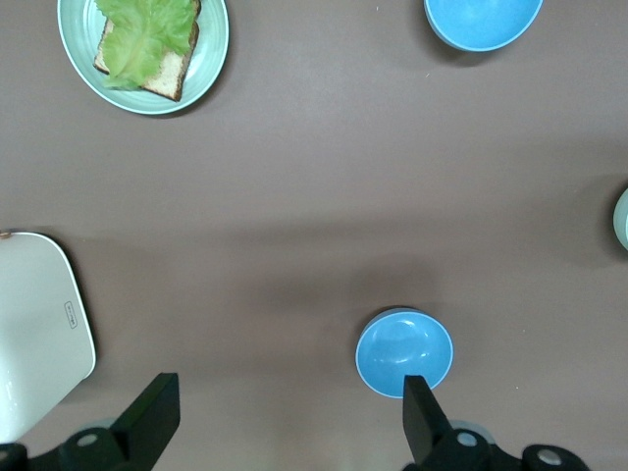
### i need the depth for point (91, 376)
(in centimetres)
Point (91, 376) sits about 58.1 centimetres away.

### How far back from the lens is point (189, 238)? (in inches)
20.8 inches or so.

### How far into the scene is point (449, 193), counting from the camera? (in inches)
20.3 inches, roughly.

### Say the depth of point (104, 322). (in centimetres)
I'd say 55.9 centimetres.

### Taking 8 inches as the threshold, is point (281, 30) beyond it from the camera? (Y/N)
Y

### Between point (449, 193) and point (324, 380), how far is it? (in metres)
It comes to 0.334 metres.

